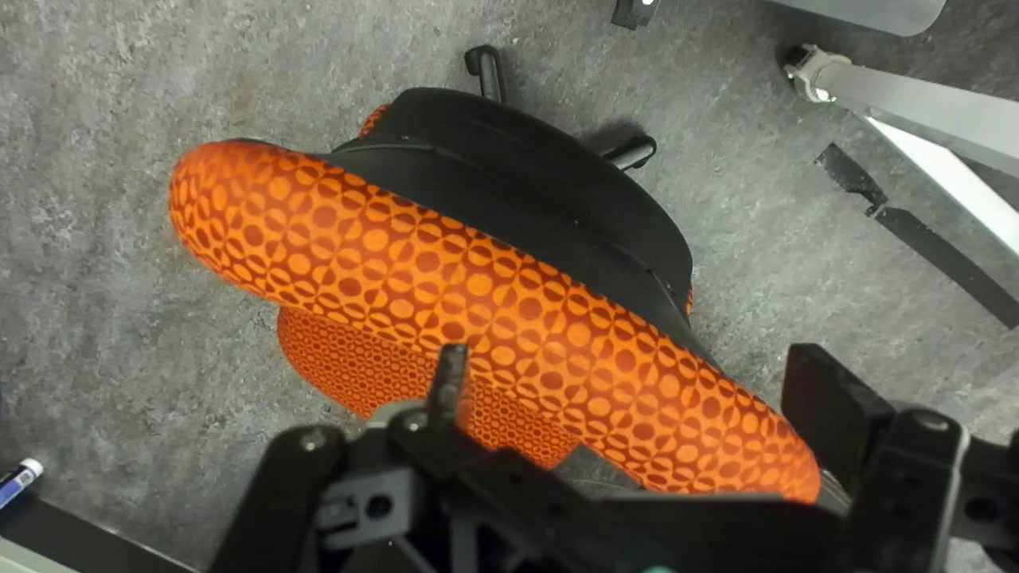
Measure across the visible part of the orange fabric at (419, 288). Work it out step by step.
True size ≈ 43.6 cm
Endpoints: (176, 168), (819, 485)
Apparent size = √((819 − 176)² + (485 − 168)²) = 717 px
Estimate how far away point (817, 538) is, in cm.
8.7
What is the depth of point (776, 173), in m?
1.15
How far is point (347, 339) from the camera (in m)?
0.88
